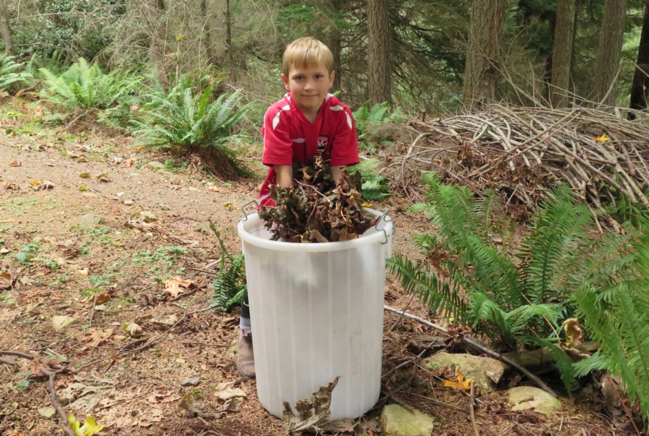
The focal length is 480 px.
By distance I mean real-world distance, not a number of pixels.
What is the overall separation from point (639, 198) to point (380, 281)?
3483mm

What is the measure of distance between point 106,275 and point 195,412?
1.44 metres

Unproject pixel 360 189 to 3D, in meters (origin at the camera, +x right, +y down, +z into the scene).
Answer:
(0.16, -0.13, 2.19)

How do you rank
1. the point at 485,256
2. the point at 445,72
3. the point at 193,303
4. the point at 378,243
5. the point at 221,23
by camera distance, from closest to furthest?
the point at 378,243 < the point at 485,256 < the point at 193,303 < the point at 221,23 < the point at 445,72

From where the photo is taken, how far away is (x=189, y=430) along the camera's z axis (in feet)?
6.55

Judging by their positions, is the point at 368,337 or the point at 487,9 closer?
the point at 368,337

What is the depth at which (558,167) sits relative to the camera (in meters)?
4.85

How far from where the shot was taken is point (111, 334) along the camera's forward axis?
2.64m

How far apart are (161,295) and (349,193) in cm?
173

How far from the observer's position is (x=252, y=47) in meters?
9.16

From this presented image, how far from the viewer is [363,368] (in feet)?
6.70

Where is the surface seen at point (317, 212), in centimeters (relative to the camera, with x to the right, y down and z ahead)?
(-3, -2, 186)

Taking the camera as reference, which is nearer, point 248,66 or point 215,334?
point 215,334

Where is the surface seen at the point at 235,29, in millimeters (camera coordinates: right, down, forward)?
(-1585, -3369, 8633)

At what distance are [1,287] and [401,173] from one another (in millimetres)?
3902

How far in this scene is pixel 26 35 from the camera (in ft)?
33.7

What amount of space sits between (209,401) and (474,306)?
1277 mm

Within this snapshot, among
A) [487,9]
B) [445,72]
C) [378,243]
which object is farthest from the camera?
[445,72]

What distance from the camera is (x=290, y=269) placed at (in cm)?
182

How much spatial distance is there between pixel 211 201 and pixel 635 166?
4109mm

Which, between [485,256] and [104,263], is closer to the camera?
[485,256]

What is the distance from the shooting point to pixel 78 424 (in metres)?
1.90

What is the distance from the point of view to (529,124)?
5.11 m
